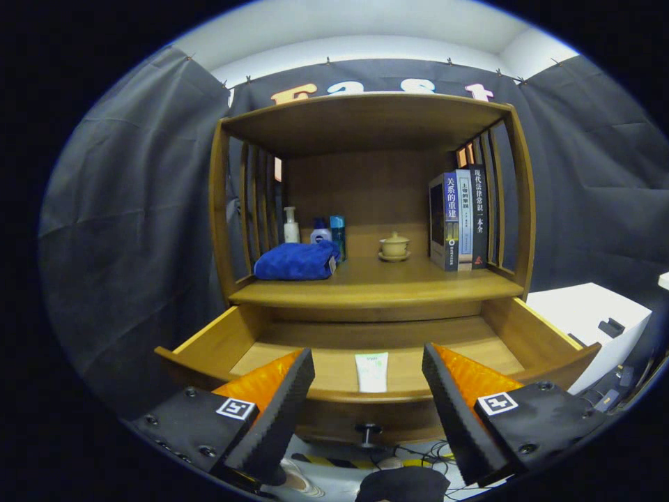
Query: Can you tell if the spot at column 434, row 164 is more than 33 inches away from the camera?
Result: no
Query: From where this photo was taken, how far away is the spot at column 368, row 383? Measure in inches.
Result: It's about 11.3 inches away.
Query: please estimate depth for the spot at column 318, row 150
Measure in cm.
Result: Somewhere near 63.3 centimetres.
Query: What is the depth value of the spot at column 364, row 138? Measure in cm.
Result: Looks like 53.9 centimetres.
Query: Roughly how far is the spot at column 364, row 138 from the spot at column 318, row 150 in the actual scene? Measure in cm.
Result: It's about 15.8 centimetres.
